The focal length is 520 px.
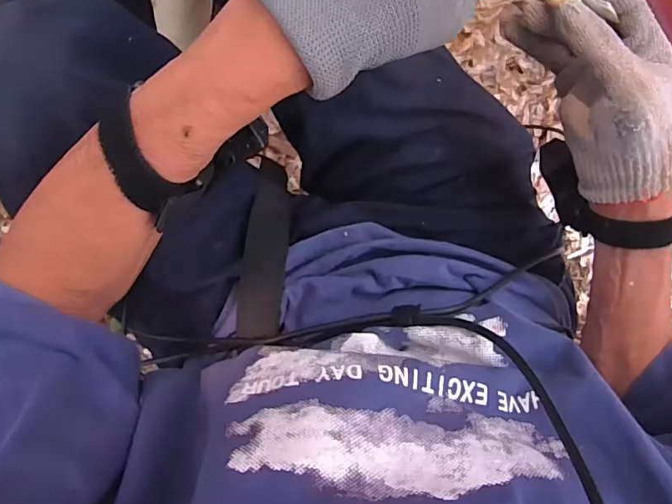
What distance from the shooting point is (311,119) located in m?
0.374

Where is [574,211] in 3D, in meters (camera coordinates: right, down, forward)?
(0.165, -0.024, 0.332)

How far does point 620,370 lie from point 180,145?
0.341m

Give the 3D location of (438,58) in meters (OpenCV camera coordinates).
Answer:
(0.084, -0.156, 0.394)

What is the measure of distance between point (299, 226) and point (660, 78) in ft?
0.915

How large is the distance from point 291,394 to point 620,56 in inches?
10.09

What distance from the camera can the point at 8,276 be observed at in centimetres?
24.2

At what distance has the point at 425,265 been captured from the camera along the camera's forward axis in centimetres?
37.3

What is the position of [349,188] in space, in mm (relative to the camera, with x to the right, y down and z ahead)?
(11, -50, 403)

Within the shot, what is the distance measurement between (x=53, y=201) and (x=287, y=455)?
161 millimetres

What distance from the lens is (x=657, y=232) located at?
0.960 ft

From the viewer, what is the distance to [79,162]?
0.225 m

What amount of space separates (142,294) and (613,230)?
32.7 centimetres

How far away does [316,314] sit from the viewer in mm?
378

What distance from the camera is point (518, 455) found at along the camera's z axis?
0.699ft

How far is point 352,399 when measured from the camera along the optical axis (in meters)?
0.234

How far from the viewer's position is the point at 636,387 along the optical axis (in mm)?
334

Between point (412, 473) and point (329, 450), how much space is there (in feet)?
0.120
